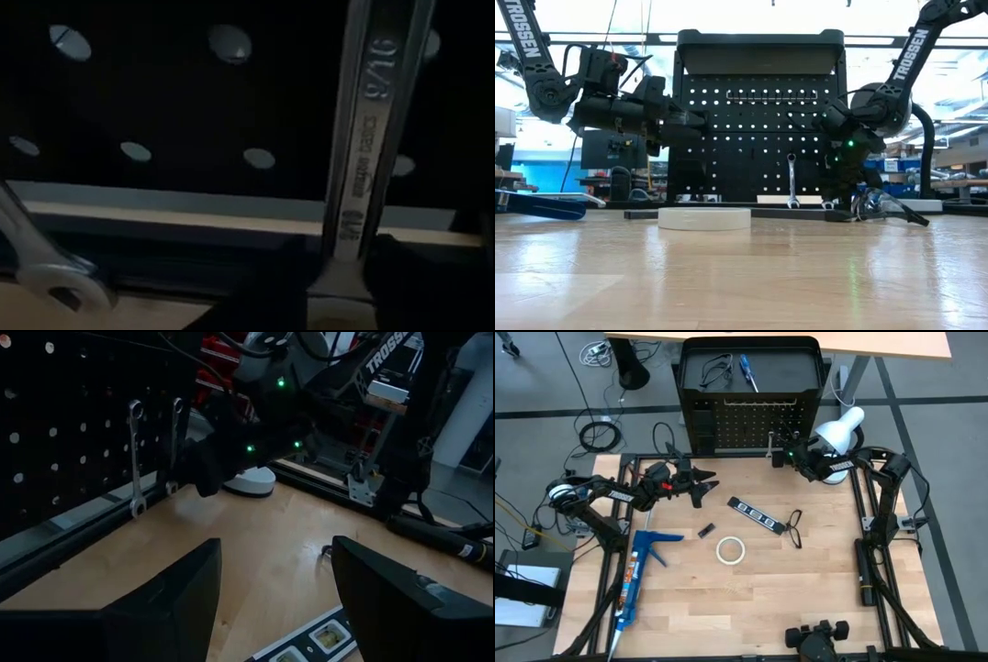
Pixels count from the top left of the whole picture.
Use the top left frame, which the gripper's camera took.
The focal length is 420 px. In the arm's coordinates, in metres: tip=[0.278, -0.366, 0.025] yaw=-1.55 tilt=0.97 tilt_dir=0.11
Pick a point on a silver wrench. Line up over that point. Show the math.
Silver wrench: pixel (366, 122)
Where the gripper would land: (338, 246)
Error right in the image ≈ 0.007 m
Error up in the image ≈ -0.001 m
Image right, in the arm's axes = (cos(yaw), sin(yaw)) = (cos(-1.55), sin(-1.55)) = (0.021, -1.000)
Image up, in the arm's axes = (-sin(yaw), cos(yaw)) = (1.000, 0.021)
Move = error right × image right + error up × image up = 0.007 × (0.021, -1.000) + (-0.001) × (1.000, 0.021) = (-0.001, -0.007) m
Goal = tip + move = (0.278, -0.366) + (-0.001, -0.007) = (0.277, -0.373) m
Distance to move = √((-0.001)² + (-0.007)²) = 0.007 m
Lined up already (within 0.02 m)? 0.007 < 0.02, so yes
